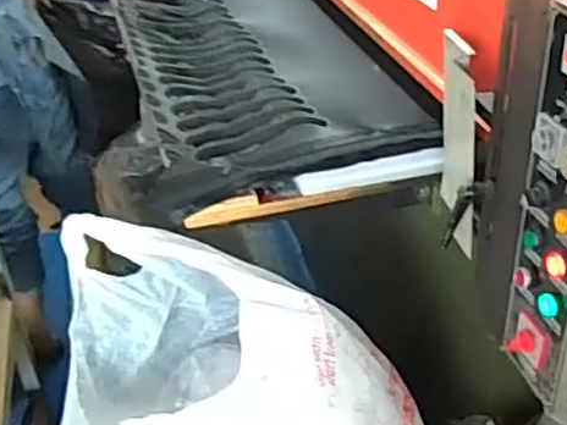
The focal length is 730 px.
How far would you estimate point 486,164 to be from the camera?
0.973 m

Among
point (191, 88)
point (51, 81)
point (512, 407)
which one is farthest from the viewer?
point (51, 81)

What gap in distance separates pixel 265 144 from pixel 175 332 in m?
0.370

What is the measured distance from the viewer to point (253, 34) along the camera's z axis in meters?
1.654

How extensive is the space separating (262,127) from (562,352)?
0.650m

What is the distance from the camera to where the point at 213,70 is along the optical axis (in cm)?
150.7

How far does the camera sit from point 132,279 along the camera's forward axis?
3.936 ft

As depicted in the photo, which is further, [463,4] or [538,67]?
[463,4]

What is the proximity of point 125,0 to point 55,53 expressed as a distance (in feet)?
0.693

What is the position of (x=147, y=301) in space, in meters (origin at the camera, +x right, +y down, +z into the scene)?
(-0.212, 0.144, 1.221)

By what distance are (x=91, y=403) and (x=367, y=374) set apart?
0.435m

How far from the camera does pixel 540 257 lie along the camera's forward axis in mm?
864

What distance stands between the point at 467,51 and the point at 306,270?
64.02 inches

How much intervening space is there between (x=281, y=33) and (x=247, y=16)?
0.155 m

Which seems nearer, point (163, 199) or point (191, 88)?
point (163, 199)

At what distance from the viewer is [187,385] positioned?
1.244 meters

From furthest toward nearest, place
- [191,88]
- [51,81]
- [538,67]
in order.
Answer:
[51,81]
[191,88]
[538,67]

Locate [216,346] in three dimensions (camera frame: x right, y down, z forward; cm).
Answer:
(-11.4, 24.0, 133.1)

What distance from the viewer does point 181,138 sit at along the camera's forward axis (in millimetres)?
1276

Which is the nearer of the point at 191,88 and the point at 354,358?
the point at 354,358

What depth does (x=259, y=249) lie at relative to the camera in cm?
252.9

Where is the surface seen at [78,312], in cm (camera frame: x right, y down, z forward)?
(-30.7, 15.6, 118.9)

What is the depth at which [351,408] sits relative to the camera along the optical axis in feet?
3.238
